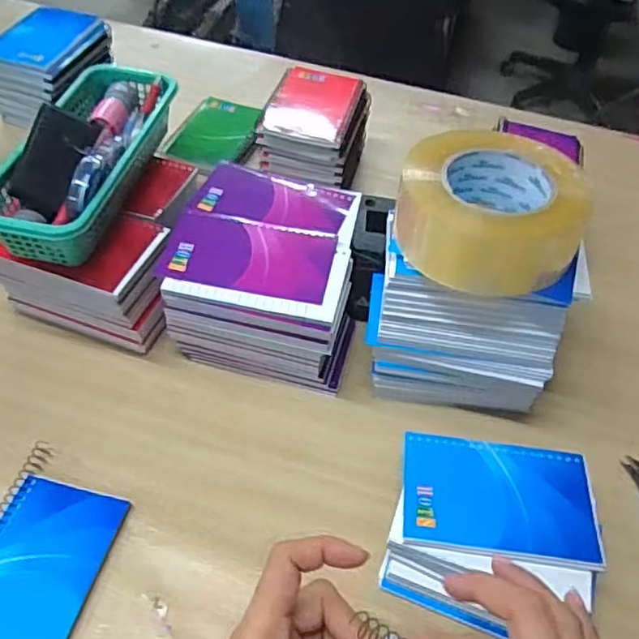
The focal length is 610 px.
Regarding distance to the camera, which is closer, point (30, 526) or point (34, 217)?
point (30, 526)

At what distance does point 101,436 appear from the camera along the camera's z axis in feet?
1.587

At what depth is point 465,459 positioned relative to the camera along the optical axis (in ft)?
1.441

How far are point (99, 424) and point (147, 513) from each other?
0.306ft

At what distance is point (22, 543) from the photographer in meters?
0.417

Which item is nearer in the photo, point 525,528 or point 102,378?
point 525,528

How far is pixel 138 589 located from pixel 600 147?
2.199 feet

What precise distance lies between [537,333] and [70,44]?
2.084 ft

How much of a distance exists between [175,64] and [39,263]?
567 millimetres

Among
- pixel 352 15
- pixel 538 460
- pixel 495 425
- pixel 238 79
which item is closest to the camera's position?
pixel 538 460

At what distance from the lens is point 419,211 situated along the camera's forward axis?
41.5cm

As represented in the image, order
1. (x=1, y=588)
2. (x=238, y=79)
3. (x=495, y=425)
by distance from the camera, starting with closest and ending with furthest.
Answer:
(x=1, y=588)
(x=495, y=425)
(x=238, y=79)

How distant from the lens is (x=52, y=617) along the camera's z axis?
1.264ft

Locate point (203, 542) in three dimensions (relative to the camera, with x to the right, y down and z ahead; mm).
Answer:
(-81, 156, 428)

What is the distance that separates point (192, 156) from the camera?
706 millimetres

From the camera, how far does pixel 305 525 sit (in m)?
0.442

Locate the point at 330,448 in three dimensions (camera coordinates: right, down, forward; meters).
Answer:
(0.009, 0.102, 0.480)

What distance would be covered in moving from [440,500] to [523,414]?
0.466ft

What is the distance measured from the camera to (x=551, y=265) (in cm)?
41.6

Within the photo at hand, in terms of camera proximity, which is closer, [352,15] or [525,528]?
[525,528]

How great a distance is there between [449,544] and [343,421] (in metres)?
0.135

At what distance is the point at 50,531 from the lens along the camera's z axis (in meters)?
0.422

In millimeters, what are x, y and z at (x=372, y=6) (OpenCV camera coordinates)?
(205, -1209, 2353)
